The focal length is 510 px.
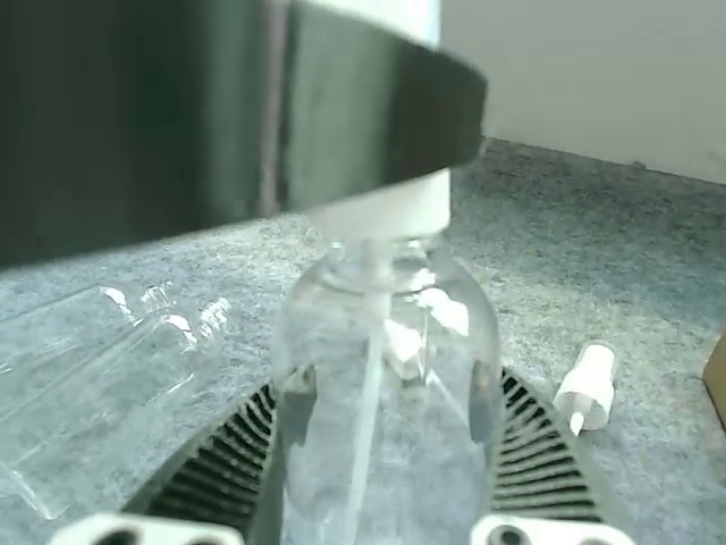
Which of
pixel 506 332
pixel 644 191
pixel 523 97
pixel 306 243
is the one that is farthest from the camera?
pixel 523 97

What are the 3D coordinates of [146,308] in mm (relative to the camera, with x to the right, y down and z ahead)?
(-128, 20, 286)

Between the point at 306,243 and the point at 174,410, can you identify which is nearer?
the point at 174,410

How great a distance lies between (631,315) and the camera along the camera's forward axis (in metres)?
0.284

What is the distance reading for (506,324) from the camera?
278 millimetres

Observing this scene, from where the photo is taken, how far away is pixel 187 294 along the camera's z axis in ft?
0.969

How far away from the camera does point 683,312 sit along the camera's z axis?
0.937 ft

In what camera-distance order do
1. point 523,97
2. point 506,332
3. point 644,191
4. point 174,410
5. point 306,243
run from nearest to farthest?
point 174,410 → point 506,332 → point 306,243 → point 644,191 → point 523,97

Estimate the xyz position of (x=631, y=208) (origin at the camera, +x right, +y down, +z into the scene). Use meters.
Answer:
(0.180, -0.046, 0.363)

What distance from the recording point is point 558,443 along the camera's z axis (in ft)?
0.296

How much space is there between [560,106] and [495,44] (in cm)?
7.2

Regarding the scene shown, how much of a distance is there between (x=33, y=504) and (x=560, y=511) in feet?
0.695

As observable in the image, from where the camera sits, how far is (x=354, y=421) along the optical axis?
0.089m

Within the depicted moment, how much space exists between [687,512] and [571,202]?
22.3 centimetres

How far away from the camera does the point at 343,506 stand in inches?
3.74

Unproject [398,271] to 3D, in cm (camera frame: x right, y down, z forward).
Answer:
(0.4, 0.0, 8.7)

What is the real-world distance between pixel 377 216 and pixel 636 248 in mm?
299

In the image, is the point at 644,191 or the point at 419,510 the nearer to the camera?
the point at 419,510

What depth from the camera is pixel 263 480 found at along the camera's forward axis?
87 mm

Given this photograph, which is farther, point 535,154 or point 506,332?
point 535,154

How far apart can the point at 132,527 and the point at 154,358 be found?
0.675 ft

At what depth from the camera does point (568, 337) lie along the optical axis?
0.270 m

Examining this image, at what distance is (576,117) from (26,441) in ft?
1.368
